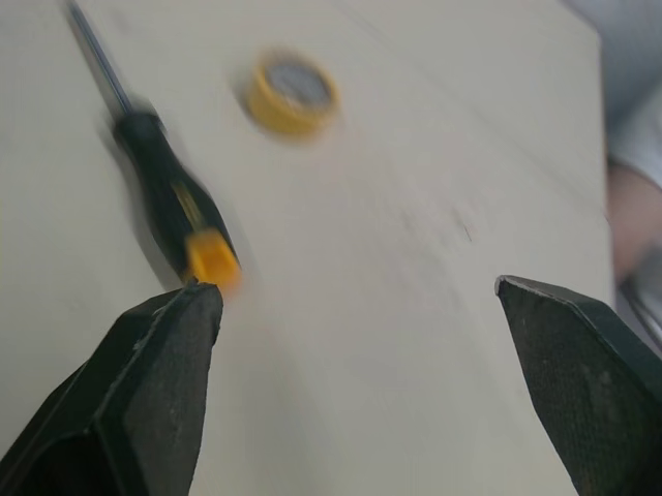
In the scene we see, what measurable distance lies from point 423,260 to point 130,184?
14.7 centimetres

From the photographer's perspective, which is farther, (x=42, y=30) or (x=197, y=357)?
(x=42, y=30)

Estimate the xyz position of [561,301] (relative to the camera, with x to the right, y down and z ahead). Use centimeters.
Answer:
(4.2, 1.0, 7.5)

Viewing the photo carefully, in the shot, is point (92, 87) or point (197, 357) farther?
point (92, 87)

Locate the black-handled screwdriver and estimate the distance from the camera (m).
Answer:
(176, 222), 0.158 m

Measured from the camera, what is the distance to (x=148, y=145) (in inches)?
6.68

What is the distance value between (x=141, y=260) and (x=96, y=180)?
1.48 inches

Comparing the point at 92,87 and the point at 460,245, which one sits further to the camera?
the point at 460,245

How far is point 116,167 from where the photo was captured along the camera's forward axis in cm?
16.3

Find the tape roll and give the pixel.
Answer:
[293,96]

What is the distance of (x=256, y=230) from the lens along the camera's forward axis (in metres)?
0.177

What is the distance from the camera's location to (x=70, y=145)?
0.523 feet

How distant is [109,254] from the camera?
14.8 cm

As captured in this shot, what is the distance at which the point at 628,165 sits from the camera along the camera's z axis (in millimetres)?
465

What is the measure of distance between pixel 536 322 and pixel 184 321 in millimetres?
70

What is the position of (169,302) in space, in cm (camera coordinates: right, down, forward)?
(-3.2, 1.1, 7.9)

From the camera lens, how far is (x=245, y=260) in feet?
0.553

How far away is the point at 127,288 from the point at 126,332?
0.285 feet

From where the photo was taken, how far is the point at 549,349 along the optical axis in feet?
0.257
